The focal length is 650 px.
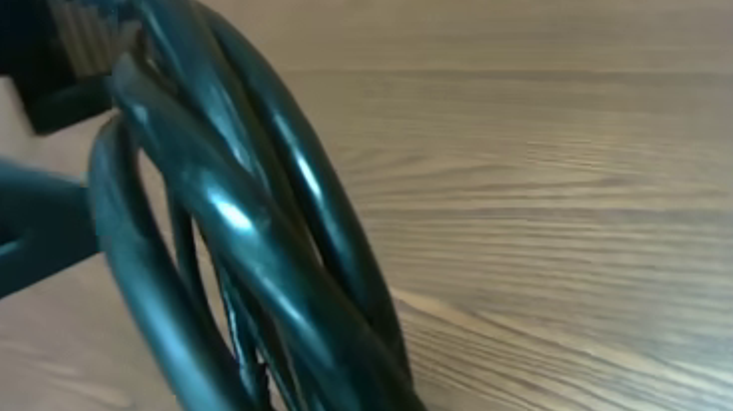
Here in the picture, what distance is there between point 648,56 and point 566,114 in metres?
0.076

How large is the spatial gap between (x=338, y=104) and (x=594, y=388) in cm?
38.8

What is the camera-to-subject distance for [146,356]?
0.634 meters

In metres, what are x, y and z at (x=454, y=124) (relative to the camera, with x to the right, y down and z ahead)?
(0.078, -0.070, 0.560)

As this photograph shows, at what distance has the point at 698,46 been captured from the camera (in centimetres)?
46.2

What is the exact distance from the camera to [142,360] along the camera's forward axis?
2.082ft

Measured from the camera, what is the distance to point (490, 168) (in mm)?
515

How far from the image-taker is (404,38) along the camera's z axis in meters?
0.656

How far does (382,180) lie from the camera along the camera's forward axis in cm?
57.5

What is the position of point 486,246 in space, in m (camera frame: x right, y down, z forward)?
(0.091, 0.031, 0.481)

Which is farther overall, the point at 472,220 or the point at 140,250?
the point at 472,220

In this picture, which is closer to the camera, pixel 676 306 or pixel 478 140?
pixel 676 306

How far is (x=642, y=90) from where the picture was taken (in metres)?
0.470

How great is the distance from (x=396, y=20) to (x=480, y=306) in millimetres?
344

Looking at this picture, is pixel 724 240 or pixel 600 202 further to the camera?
pixel 600 202

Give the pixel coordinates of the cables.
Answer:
(256,316)

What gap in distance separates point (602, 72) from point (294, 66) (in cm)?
35.6

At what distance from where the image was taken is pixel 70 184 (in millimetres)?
129
